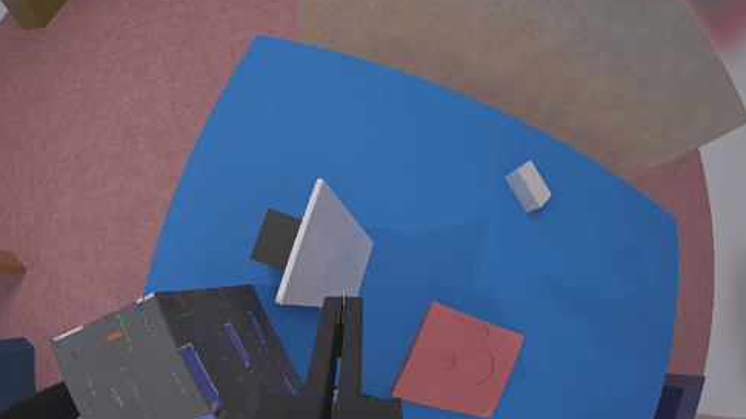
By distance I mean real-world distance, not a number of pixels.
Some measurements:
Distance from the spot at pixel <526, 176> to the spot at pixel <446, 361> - 11 inches
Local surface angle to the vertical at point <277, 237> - 90°
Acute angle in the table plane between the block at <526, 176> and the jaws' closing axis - 57°
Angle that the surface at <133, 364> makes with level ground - 0°
